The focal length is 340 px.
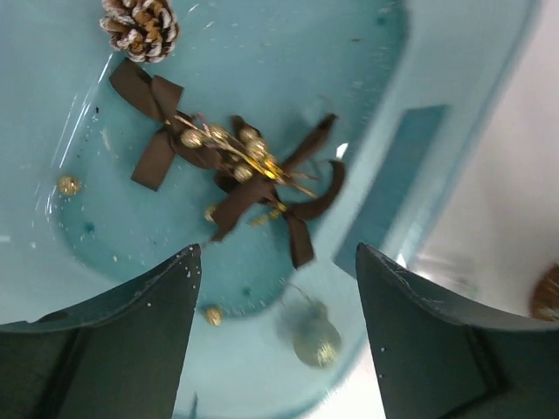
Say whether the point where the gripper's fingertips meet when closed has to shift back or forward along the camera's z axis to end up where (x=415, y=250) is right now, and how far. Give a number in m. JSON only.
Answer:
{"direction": "forward", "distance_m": 0.055}

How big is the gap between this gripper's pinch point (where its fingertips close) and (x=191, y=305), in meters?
0.04

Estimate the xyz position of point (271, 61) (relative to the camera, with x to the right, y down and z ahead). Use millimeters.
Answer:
(-8, -110, 248)

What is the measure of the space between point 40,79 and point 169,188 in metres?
0.11

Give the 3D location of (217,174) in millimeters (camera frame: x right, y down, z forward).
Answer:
(-47, -27, 244)

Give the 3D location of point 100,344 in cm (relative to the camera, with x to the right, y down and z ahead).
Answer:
(-3.6, 2.6, 6.7)

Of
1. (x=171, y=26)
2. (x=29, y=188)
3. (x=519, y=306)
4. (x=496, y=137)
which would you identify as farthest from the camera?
(x=519, y=306)

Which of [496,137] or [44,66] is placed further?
[496,137]

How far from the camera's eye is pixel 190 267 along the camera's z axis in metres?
0.13

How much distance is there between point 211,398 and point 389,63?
0.31 m

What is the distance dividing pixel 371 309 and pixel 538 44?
0.29 m

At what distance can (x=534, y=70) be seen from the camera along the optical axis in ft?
0.93

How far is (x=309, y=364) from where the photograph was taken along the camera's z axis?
0.27 m

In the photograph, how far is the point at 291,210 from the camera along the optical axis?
0.835 ft

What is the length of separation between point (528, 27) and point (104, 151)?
0.28m

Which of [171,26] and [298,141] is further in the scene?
[298,141]

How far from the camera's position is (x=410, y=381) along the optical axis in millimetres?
89

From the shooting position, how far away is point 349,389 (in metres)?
0.30

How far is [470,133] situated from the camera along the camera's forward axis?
0.647 feet

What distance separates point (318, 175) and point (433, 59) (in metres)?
0.13

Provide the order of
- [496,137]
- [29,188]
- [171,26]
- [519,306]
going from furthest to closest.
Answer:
[519,306]
[496,137]
[29,188]
[171,26]

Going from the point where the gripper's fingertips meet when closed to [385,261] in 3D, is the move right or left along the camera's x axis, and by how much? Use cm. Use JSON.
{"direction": "right", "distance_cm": 3.8}

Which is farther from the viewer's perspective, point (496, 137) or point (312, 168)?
point (496, 137)

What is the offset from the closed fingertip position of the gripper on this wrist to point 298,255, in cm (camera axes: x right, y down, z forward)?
(1.4, 1.4, 10.5)

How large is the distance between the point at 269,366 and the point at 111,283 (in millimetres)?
144

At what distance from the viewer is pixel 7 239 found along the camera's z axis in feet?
0.77

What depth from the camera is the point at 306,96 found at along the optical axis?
257 mm
